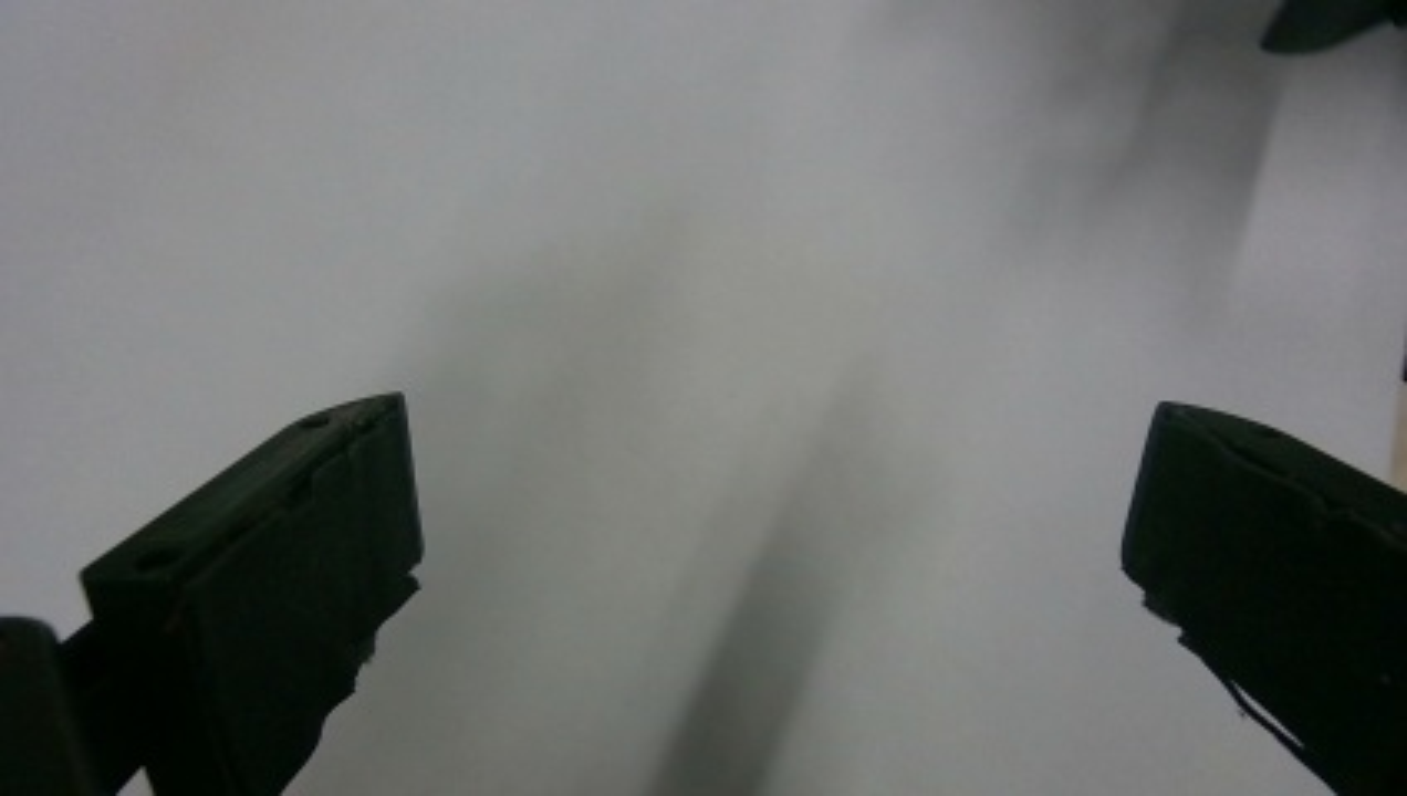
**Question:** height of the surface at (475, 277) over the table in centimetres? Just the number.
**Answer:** 0.0

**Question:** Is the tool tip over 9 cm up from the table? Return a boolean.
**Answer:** False

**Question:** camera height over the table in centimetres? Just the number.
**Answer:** 17.3

